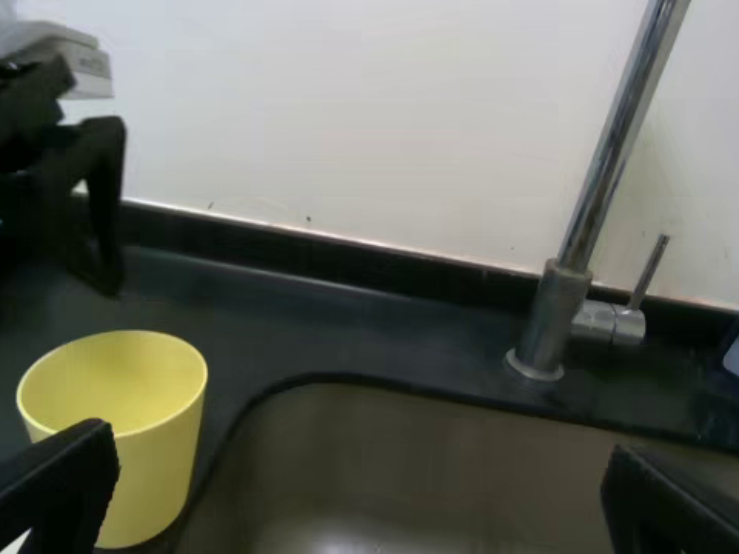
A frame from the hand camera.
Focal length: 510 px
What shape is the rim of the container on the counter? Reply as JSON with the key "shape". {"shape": "round"}
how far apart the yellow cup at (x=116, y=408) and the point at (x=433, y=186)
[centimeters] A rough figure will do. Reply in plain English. A string stretched from the yellow cup at (x=116, y=408) to the point at (x=433, y=186) would measure 32 centimetres.
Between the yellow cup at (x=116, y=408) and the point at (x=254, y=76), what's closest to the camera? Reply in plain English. Out of the yellow cup at (x=116, y=408) and the point at (x=254, y=76), closest to the camera is the yellow cup at (x=116, y=408).
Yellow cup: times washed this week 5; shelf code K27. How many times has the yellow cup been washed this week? 5 times
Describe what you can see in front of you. A yellow cup stands on a dark countertop beside a sink, with a metal faucet rising behind the basin. The wall at the back is pale and slightly marked. Dark gripper fingers show at the lower left and lower right, and a blurry black object is at the upper left.
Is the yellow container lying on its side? No, it is standing upright.
